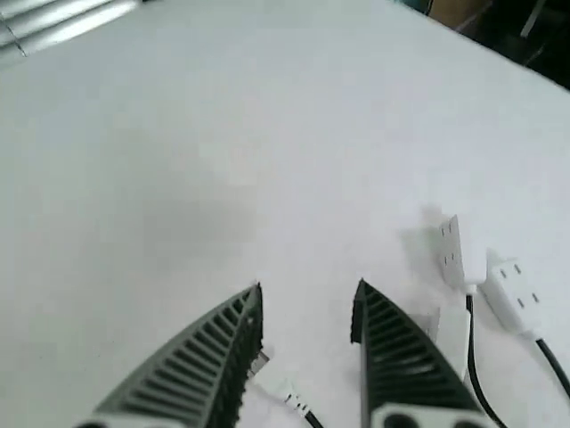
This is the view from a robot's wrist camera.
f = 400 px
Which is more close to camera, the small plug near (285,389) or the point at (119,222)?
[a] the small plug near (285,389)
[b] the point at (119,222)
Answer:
a
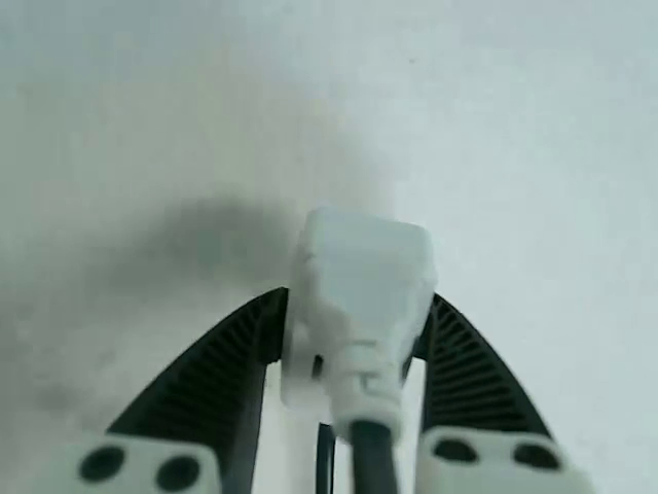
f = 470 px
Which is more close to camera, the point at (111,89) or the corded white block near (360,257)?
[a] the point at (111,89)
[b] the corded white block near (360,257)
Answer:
b
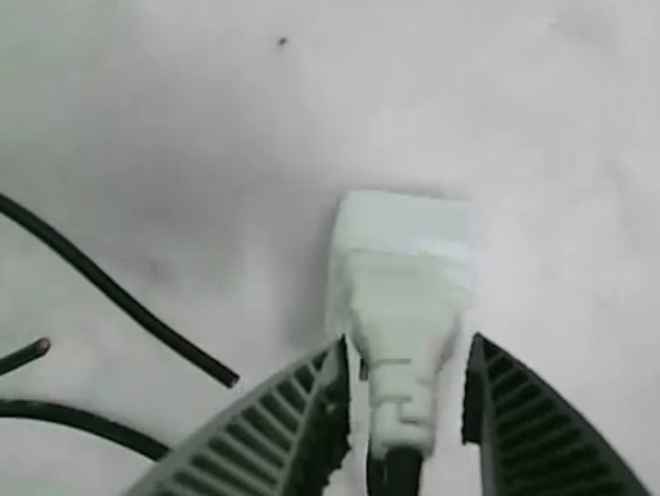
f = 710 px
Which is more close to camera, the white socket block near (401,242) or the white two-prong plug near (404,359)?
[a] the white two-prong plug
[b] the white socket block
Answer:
a
